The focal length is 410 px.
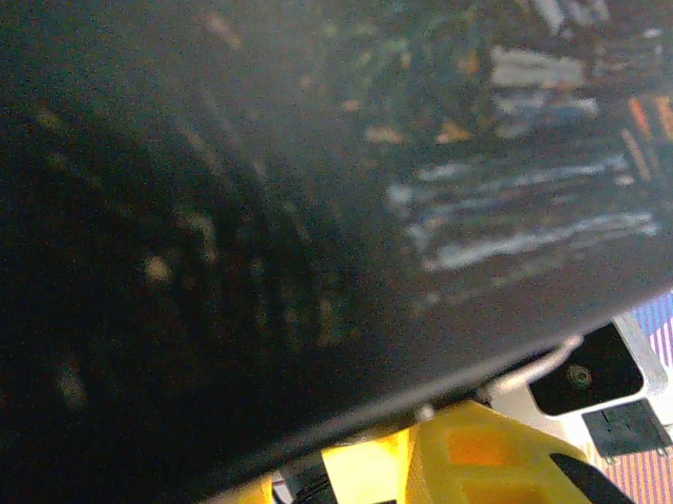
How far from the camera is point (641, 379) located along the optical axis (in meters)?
0.14

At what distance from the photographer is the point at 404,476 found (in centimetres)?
6.0

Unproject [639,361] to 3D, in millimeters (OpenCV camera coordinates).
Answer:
(108, 38, 143)

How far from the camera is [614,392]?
0.478ft

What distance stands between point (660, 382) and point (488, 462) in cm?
12.2

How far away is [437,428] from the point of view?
0.07 metres

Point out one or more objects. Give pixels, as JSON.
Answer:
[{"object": "blurred painted lid", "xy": [504, 210]}]

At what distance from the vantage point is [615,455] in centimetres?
15.2

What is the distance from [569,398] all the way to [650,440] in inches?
1.08

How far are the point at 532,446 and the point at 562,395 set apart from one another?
116 mm

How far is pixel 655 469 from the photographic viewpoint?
0.58 meters

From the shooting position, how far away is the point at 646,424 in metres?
0.14

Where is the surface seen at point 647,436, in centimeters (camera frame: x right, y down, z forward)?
(11.3, 6.5, 14.6)

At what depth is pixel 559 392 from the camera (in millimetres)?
158
